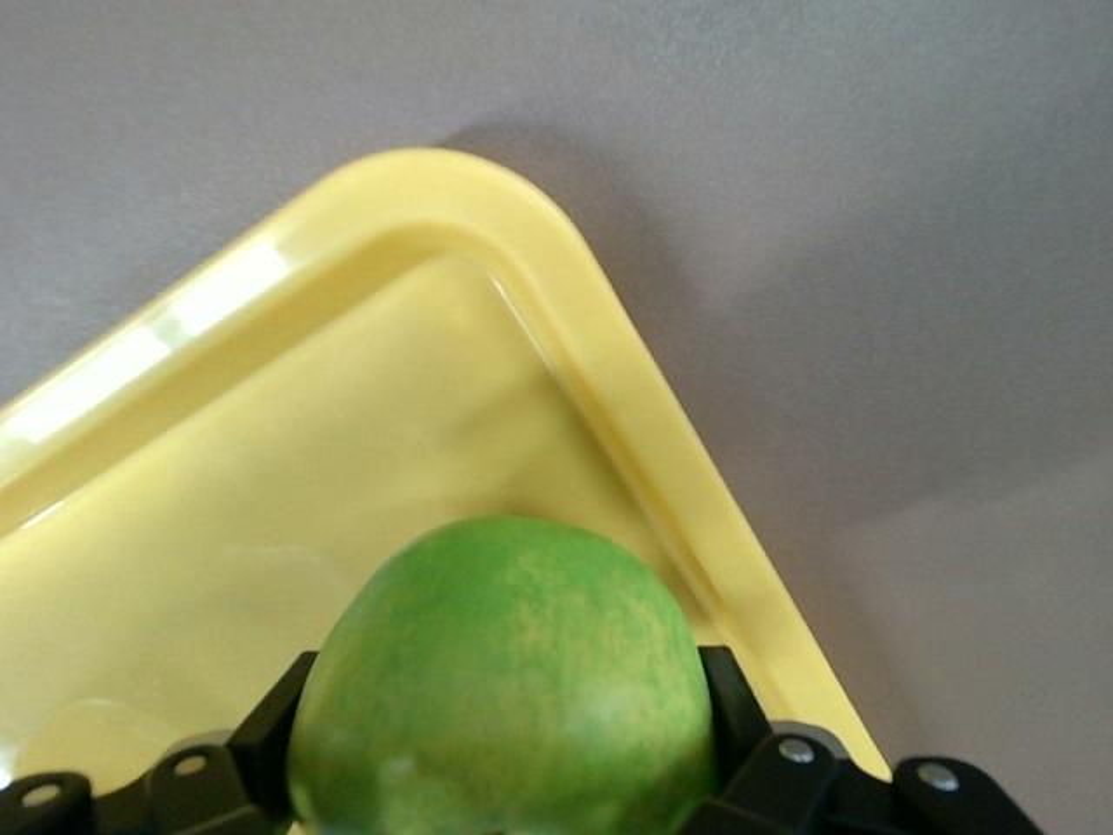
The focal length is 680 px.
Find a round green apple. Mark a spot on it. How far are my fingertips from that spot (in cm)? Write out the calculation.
Where the fingertips would meet: at (516, 665), depth ≈ 16.4 cm
Round green apple: at (508, 686), depth ≈ 10.7 cm
Forward = object depth − fingertip depth = 10.7 − 16.4 = -5.7 cm
Right of the fingertips ≈ 0.3 cm
Down from the fingertips ≈ -1.7 cm
Total distance = √(forward² + right² + down²) = √((-5.7)² + 0.3² + (-1.7)²) = 6.0 cm
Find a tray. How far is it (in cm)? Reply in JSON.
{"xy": [411, 355], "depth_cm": 16.1}
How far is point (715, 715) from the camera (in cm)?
12.6
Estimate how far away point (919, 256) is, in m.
0.160
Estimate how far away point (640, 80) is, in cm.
14.6
